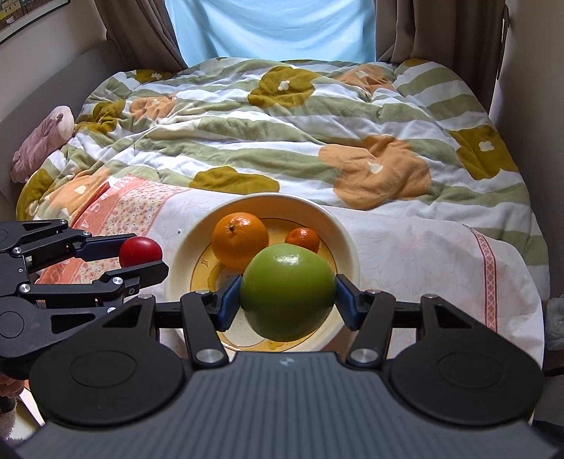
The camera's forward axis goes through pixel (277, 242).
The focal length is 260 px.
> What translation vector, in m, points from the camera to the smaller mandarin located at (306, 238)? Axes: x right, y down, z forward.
(0.022, 0.021, 0.267)
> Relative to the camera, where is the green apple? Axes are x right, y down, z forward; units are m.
(0.002, 0.031, 0.114)
